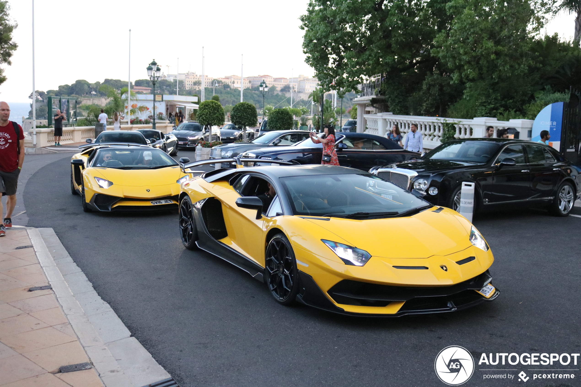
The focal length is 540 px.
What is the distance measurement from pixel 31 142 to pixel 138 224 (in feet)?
76.0

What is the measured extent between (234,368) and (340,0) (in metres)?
21.7

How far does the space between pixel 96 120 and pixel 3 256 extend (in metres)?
34.8

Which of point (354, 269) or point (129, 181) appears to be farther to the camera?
point (129, 181)

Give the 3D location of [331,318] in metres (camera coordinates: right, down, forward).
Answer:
(0.37, 1.13, 4.83)

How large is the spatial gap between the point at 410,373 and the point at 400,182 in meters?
6.48

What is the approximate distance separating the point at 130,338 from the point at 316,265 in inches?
65.1

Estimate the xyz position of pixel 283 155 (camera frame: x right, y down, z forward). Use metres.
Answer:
(-0.20, -1.03, 14.65)

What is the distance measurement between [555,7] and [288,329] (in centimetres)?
2120

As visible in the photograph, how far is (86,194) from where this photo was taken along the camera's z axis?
10.0m

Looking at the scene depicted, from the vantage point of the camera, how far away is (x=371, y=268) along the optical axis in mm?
4461

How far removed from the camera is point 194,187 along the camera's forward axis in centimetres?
734

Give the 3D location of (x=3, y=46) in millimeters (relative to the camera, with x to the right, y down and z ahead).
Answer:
(-22255, -11443, 41719)

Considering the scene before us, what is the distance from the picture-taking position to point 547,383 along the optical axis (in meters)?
3.64

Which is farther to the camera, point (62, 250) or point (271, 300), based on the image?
point (62, 250)

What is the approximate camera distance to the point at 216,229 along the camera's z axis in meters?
6.70

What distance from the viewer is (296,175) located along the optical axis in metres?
5.98

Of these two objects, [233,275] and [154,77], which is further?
[154,77]

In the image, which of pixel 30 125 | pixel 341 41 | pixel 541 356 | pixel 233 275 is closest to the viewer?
pixel 541 356

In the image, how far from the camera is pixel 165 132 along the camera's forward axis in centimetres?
4869

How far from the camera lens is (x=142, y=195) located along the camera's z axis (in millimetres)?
9773

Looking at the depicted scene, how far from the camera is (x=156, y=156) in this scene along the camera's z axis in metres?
11.4

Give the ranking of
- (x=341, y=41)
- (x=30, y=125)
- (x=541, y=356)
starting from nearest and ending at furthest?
(x=541, y=356) → (x=341, y=41) → (x=30, y=125)
